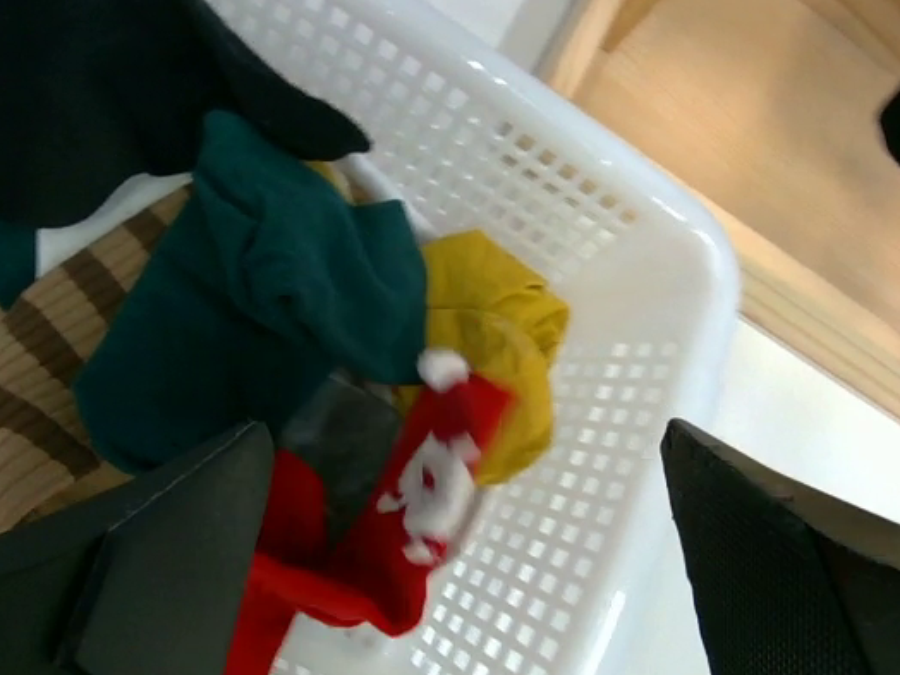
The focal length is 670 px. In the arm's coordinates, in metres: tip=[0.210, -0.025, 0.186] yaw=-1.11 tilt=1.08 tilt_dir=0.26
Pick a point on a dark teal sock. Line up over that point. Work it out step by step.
Dark teal sock: pixel (258, 299)
Where the gripper would land: (346, 453)
Gap right in the picture: about -0.041 m
Gap up in the picture: about 0.052 m
Picture right, in the arm's axes = (cos(yaw), sin(yaw)) = (cos(-1.11), sin(-1.11)) = (0.445, -0.896)
Picture up, in the arm's axes = (-sin(yaw), cos(yaw)) = (0.896, 0.445)
Move = gap right * picture right + gap up * picture up = -0.041 * (0.445, -0.896) + 0.052 * (0.896, 0.445) = (0.028, 0.060) m
Target = tip + move = (0.210, -0.025) + (0.028, 0.060) = (0.238, 0.035) m
Length of the move = sqrt(0.028^2 + 0.060^2) = 0.066 m
Lined up to begin with (within 0.02 m)? 0.066 >= 0.02, so no
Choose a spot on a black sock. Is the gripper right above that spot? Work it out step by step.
Black sock: pixel (52, 76)
Where the gripper would land: (346, 453)
Gap right in the picture: about -0.114 m
Gap up in the picture: about 0.124 m
Picture right, in the arm's axes = (cos(yaw), sin(yaw)) = (cos(-1.11), sin(-1.11)) = (0.445, -0.896)
Picture up, in the arm's axes = (-sin(yaw), cos(yaw)) = (0.896, 0.445)
Move = gap right * picture right + gap up * picture up = -0.114 * (0.445, -0.896) + 0.124 * (0.896, 0.445) = (0.060, 0.157) m
Target = tip + move = (0.210, -0.025) + (0.060, 0.157) = (0.270, 0.132) m
Length of the move = sqrt(0.060^2 + 0.157^2) = 0.168 m
Lined up (within 0.02 m)? 0.168 >= 0.02, so no
